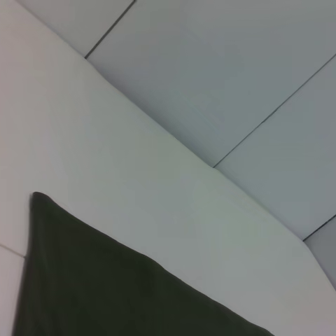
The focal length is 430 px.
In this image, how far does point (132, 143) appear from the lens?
686 millimetres

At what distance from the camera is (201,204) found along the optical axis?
72.6 cm

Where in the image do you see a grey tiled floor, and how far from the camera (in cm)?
(271, 78), 87.6 cm

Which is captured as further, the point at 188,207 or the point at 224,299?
the point at 188,207

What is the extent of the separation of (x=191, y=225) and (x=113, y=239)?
0.709ft

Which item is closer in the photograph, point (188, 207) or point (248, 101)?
point (188, 207)

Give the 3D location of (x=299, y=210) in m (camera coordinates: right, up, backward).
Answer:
(0.336, -0.109, -1.089)

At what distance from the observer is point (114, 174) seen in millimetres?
546

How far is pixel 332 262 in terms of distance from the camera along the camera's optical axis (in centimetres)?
106.4

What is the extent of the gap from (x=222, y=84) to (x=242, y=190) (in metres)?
0.280

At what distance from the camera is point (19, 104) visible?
49.0 cm

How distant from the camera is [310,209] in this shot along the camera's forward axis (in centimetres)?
109.2

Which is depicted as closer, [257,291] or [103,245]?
[103,245]

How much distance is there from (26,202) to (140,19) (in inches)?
20.24

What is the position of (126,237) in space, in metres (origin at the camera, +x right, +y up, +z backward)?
(-0.044, -0.074, -0.454)

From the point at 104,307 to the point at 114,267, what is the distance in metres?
0.055

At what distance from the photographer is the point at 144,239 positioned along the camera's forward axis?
19.00 inches

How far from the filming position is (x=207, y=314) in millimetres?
464
